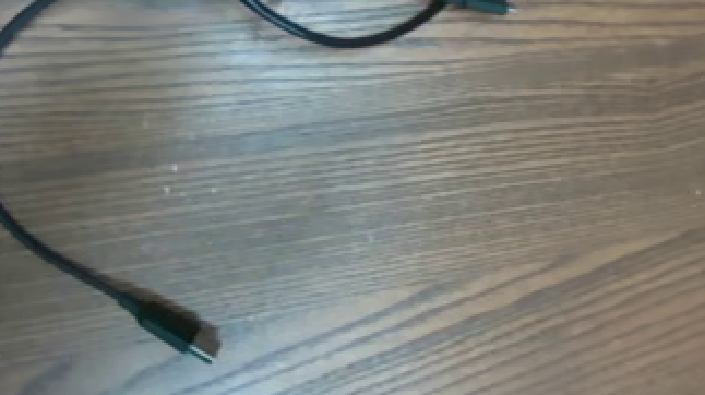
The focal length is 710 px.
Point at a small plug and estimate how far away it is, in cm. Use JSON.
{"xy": [171, 324], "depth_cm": 32.0}
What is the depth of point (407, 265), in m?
0.36
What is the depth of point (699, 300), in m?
0.43
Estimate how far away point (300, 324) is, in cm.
34.9
